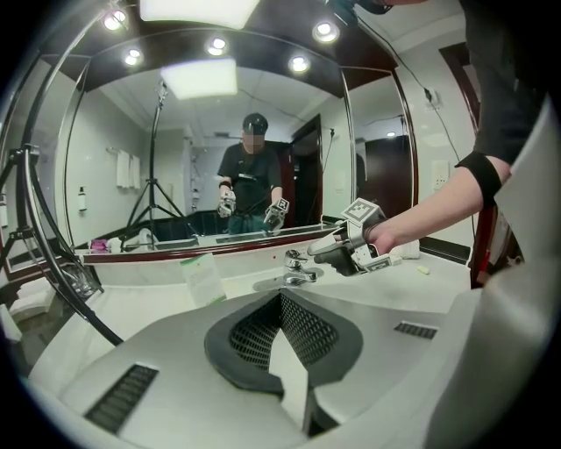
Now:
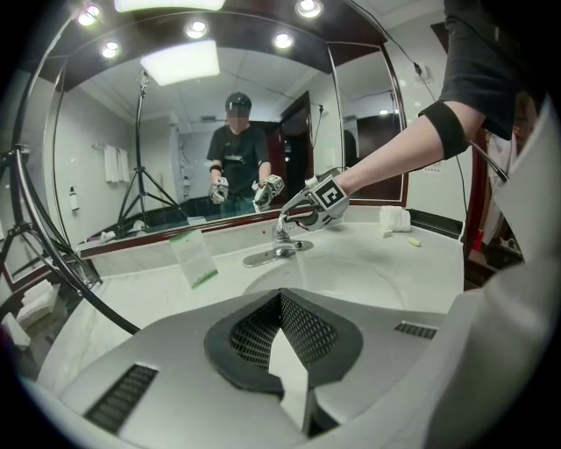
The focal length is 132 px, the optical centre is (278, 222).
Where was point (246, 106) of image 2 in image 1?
[264, 128]
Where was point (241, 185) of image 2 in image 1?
[250, 203]
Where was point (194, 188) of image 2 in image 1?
[202, 201]
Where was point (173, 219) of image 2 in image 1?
[179, 231]
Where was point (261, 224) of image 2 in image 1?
[272, 249]
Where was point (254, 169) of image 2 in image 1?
[265, 190]
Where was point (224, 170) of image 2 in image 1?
[234, 187]
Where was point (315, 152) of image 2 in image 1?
[324, 174]
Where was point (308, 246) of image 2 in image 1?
[319, 274]
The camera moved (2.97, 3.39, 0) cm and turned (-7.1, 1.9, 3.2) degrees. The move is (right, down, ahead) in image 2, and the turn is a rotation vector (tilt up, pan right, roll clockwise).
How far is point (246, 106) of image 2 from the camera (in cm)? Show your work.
Same point in image 1: (264, 128)
Lens distortion: too large to triangulate
Depth: about 84.4 cm
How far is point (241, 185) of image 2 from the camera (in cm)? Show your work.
Same point in image 1: (250, 203)
Lens distortion: small
Corrected for the turn = (250, 203) rotated by (7.1, -1.9, -3.2) degrees = (243, 187)
Disparity in x = 243 - 241 = 2 px, too small to triangulate
Depth: about 109.9 cm
